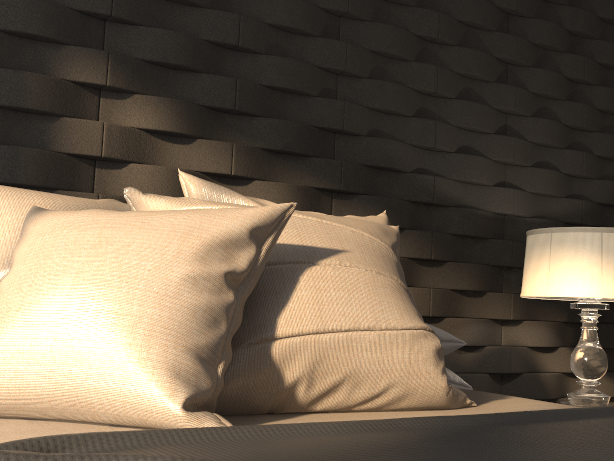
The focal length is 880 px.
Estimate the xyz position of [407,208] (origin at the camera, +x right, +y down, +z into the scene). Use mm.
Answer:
(350, -77, 3040)

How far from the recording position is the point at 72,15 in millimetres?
2439

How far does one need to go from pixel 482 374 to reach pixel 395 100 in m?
1.04

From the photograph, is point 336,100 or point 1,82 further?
point 336,100

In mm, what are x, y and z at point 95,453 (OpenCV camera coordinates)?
(-218, 231, 927)

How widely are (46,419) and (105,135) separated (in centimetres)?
121

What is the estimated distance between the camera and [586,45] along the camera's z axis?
11.9 feet

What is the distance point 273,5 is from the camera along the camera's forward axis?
2780 mm

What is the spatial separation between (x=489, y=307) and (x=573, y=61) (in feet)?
3.64

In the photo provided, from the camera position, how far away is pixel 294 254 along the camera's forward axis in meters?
1.65

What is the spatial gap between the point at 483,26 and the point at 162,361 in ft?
7.80

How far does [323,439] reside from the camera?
114cm

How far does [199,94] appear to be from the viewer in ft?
8.65

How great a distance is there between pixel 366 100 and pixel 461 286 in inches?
29.6

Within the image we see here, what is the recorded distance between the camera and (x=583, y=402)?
2.86 metres

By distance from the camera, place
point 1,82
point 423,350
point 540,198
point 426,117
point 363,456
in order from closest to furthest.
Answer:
point 363,456 → point 423,350 → point 1,82 → point 426,117 → point 540,198

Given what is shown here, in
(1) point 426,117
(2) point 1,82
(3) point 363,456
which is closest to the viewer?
(3) point 363,456

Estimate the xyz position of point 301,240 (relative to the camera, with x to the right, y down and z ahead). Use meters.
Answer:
(-0.01, 0.02, 1.69)

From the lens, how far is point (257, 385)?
4.91 feet

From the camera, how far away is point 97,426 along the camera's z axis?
133cm

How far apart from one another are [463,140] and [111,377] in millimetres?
2188

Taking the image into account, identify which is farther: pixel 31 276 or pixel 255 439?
pixel 31 276

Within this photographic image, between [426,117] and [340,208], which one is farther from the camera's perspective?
[426,117]
